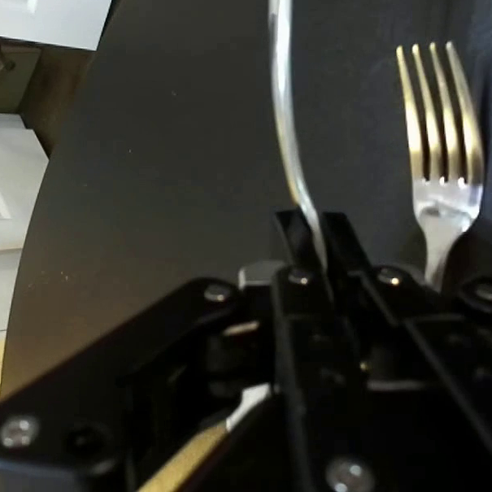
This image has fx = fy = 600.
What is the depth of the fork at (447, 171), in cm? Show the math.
Real size ≈ 6.9 cm
Edges: (433, 43), (455, 242)
Size in the image = sqrt((455 - 433)^2 + (242 - 43)^2) = 200 px
Depth = focal length * real size / size in the image = 600 * 6.9 / 200 = 20.7 cm
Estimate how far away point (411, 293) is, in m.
0.122
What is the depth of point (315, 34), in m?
0.244
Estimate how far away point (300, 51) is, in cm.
25.0
